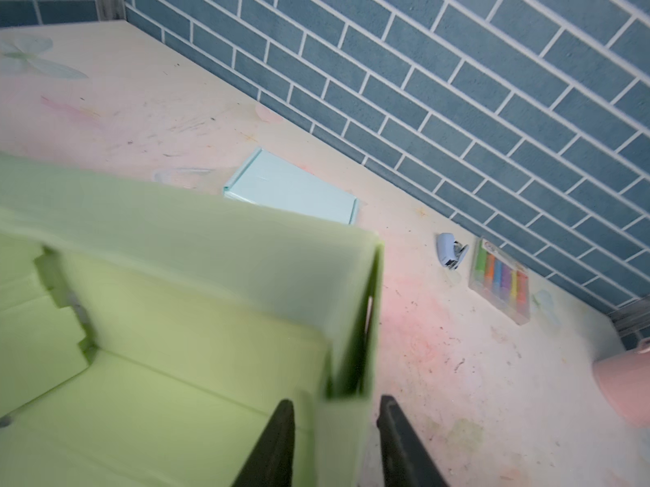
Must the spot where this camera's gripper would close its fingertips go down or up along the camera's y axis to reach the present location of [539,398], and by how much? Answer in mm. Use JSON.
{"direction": "down", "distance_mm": 138}

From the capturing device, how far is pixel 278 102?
584 mm

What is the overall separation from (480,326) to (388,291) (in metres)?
0.153

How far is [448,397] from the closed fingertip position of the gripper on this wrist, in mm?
268

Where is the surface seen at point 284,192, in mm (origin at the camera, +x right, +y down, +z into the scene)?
(-49, -57, 343)

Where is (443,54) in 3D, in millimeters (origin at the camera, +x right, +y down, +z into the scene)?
(191, -281, 444)

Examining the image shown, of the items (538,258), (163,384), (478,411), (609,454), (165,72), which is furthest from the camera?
(538,258)

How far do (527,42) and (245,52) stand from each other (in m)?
0.476

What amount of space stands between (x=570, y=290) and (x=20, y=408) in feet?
2.760

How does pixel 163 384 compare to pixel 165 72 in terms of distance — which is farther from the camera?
pixel 165 72

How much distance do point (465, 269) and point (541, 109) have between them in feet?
0.876

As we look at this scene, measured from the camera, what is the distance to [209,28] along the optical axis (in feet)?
1.805

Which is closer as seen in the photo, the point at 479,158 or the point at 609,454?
the point at 609,454

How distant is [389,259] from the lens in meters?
0.407

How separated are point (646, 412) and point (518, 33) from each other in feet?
1.765

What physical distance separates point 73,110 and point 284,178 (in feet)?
0.892

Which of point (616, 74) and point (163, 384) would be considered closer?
point (163, 384)

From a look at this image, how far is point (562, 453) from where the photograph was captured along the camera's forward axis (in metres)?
0.306

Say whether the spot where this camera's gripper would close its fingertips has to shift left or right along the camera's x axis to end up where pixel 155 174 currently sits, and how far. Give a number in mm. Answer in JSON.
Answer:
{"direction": "left", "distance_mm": 206}

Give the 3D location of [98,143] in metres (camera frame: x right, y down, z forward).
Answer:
(-0.269, -0.111, 0.341)

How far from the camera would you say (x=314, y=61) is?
1.696 feet

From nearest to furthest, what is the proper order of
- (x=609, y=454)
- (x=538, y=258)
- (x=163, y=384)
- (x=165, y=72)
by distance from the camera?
(x=163, y=384)
(x=609, y=454)
(x=165, y=72)
(x=538, y=258)

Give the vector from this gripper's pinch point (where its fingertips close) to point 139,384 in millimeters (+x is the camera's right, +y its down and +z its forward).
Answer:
(-112, 25, 72)

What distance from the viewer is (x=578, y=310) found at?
1.742 ft

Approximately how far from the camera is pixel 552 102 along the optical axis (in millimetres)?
429

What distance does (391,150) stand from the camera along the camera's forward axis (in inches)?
21.96

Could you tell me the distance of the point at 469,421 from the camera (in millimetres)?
287
